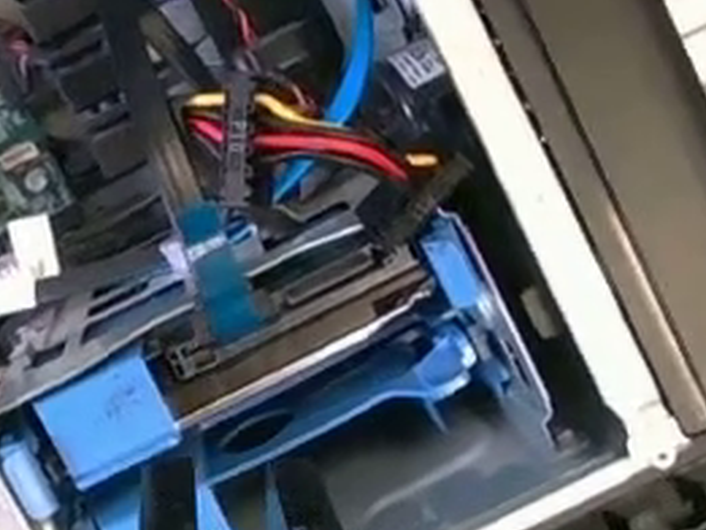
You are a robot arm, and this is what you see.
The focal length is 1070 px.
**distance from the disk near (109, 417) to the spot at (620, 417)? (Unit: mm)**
109 millimeters

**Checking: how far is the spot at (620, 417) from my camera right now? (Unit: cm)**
24.1 centimeters

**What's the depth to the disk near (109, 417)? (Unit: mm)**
233 millimeters

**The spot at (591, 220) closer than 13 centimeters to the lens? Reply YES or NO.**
NO

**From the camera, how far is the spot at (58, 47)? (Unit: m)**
0.280 meters

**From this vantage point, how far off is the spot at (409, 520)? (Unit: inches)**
10.5 inches

